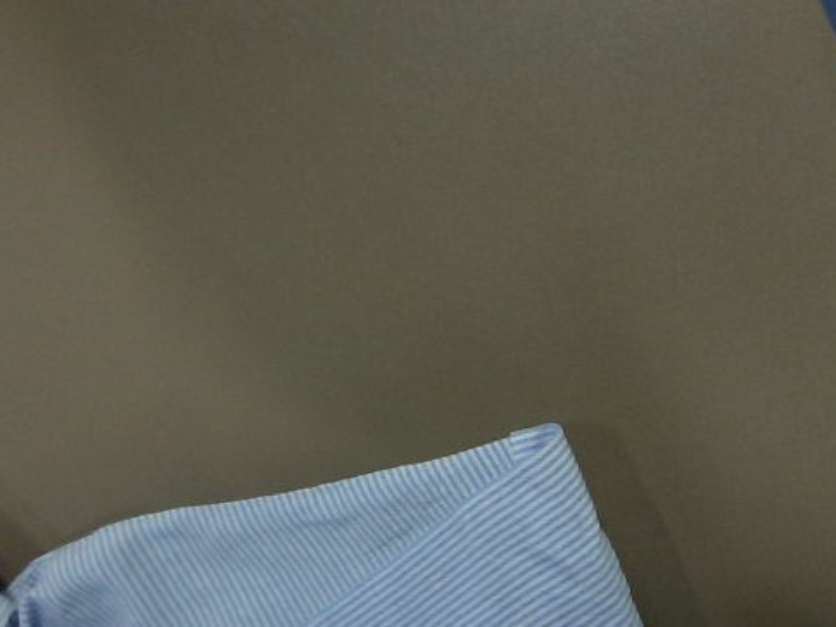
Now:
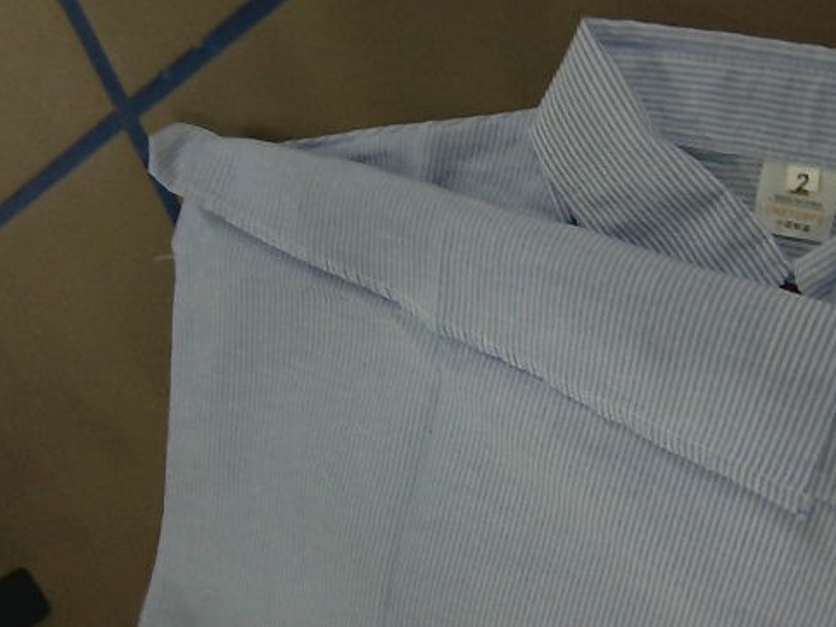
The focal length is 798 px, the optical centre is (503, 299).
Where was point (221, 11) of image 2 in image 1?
out of view
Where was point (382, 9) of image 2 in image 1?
out of view
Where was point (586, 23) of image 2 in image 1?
out of view
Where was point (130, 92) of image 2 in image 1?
out of view
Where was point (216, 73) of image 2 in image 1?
out of view
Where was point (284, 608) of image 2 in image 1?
out of view
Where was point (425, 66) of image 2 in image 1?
out of view
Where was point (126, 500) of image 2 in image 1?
out of view
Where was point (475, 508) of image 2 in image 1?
out of view
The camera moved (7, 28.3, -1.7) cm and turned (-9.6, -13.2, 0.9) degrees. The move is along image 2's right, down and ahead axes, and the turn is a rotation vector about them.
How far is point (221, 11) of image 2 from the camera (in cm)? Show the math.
In image 1: out of view, so can't triangulate
Estimated depth: about 33.5 cm
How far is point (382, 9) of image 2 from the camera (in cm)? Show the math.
In image 1: out of view, so can't triangulate
Estimated depth: about 30.5 cm
